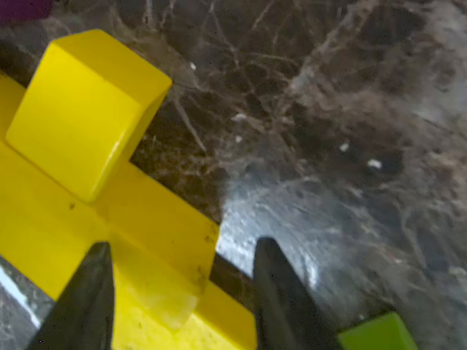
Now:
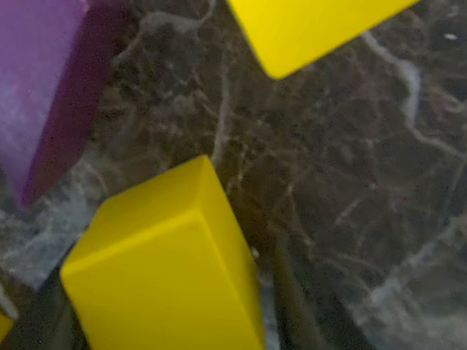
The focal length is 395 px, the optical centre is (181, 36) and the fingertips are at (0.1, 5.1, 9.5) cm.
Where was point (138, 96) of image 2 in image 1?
out of view
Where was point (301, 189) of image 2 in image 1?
[220, 6]
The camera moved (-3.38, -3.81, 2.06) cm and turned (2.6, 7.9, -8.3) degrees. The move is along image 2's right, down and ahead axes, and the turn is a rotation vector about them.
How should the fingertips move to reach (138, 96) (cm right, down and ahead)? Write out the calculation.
In image 1: out of view, so can't triangulate
Estimated depth ≈ 10.2 cm
Right of the camera = (x - centre x) · depth / focal length = (138 - 181) · 10.2 / 395 = -1.1 cm
Down from the camera = (y - centre y) · depth / focal length = (96 - 36) · 10.2 / 395 = 1.5 cm
From the fingertips = (right, down, depth) - fingertips = (-1.1, 1.5, 10.2) - (0.1, 5.1, 9.5) = (-1.2, -3.6, 0.7) cm
Between the fingers? no
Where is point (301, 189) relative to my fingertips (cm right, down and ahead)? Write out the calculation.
In image 1: (220, 6)
Lens distortion: small, but non-square pixels can throw off triangulation
Estimated depth ≈ 9.9 cm
Right of the camera ≈ 3.0 cm
Down from the camera ≈ 3.6 cm
From the fingertips = (right, down, depth) - fingertips = (3.0, 3.6, 9.9) - (0.1, 5.1, 9.5) = (2.9, -1.5, 0.4) cm
Between the fingers? maybe
